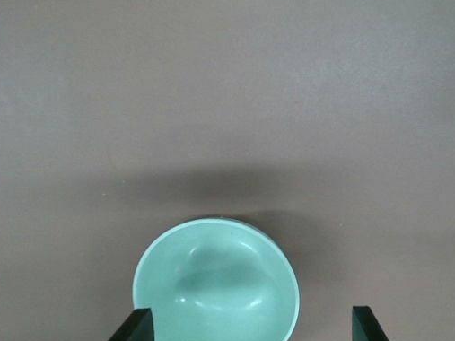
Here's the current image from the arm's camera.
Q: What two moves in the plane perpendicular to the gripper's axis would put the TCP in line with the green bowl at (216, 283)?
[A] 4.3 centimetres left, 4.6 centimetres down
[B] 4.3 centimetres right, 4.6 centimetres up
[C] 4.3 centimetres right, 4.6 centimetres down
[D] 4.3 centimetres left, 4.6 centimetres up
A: [A]
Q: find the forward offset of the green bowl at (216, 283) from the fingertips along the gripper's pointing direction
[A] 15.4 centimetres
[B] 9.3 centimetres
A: [A]
